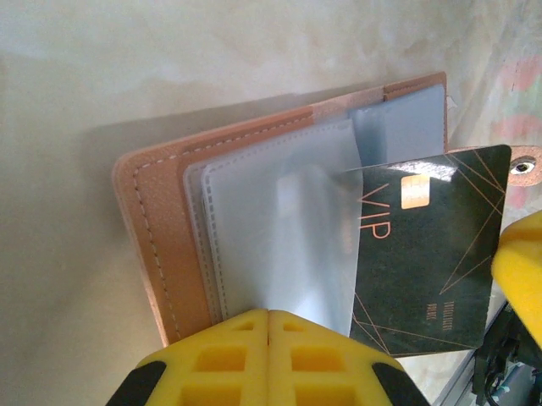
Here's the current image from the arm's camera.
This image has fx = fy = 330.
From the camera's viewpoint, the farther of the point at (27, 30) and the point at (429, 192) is the point at (429, 192).
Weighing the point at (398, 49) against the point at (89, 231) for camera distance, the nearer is the point at (89, 231).
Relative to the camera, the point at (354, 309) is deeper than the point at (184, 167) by two inches.
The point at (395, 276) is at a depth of four inches.
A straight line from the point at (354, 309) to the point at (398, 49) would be four inches long.
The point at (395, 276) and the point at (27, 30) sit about four inches from each other.
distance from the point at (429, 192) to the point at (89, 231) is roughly four inches
